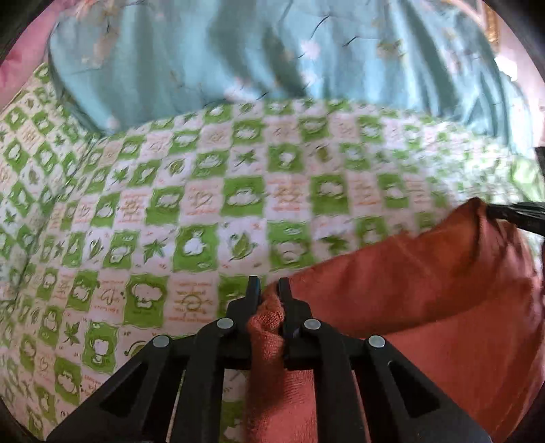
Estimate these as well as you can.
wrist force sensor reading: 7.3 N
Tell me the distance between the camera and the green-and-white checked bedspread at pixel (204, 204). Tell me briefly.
The depth is 0.186 m.

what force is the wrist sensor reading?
the wrist sensor is reading 7.3 N.

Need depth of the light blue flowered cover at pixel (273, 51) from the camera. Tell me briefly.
About 0.197 m.

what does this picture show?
a gripper's dark fingers are at a reddish-orange piece of fabric lying on a green and white checked cloth, with a light blue flowered cover behind it.

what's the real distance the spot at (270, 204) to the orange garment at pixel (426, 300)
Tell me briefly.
My estimate is 0.151 m.

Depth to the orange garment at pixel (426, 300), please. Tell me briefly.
About 0.113 m from the camera.

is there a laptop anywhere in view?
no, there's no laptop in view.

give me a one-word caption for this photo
fabric

